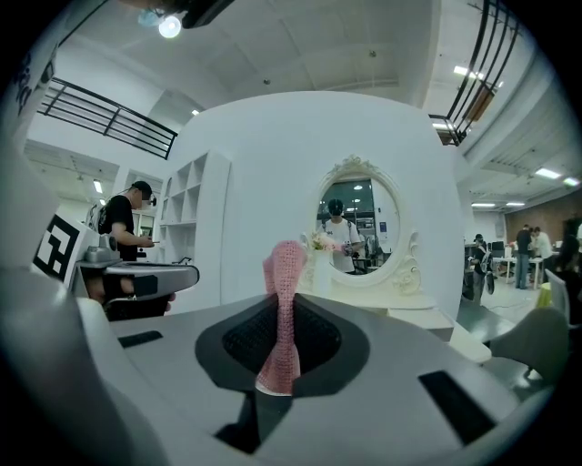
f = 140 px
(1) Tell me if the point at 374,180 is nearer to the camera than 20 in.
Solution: no
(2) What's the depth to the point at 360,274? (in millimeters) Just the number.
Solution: 655
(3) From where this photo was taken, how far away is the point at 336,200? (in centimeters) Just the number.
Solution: 76.7
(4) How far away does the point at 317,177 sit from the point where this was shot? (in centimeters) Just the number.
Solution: 80.0
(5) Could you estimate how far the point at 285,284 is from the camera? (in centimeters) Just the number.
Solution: 9.7
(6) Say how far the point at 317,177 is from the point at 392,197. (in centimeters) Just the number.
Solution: 44.0
